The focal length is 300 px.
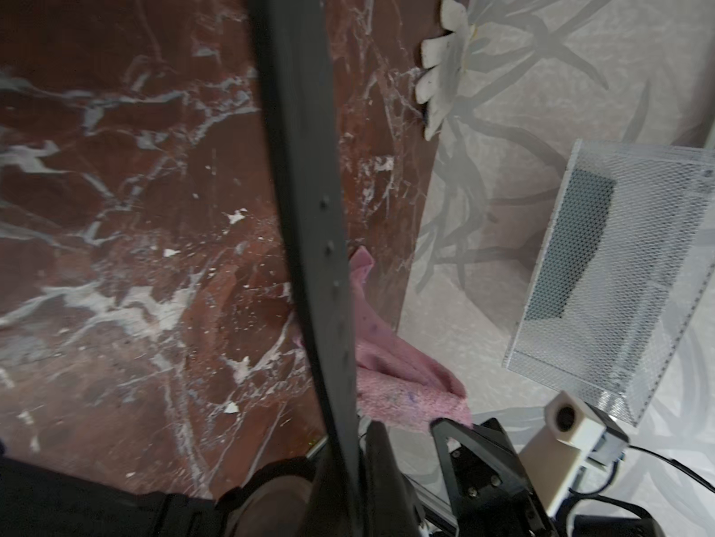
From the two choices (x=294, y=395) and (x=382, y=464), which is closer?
(x=382, y=464)

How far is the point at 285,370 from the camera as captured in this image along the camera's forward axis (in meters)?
0.324

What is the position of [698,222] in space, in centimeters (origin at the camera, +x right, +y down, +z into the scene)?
(47.1, -6.0, 41.0)

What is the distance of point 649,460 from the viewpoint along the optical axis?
50.1 cm

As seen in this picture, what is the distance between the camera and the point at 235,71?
190mm

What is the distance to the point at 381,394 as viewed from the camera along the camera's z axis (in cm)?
24.5

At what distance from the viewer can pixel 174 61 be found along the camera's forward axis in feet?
0.528

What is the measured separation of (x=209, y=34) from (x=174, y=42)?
22 mm

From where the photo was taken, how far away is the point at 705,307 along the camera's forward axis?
0.452 meters

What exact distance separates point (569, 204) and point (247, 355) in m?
0.460

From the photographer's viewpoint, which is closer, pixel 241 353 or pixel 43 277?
pixel 43 277

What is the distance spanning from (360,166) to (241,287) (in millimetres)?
184

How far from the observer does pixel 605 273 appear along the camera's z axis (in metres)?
0.483

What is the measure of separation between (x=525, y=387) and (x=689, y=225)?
353 millimetres

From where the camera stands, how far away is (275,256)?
264 mm

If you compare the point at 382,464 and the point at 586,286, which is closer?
the point at 382,464

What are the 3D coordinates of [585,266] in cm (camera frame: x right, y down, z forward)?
(36.2, -0.3, 47.5)

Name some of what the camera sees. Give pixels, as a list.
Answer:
- strap (304, 186)
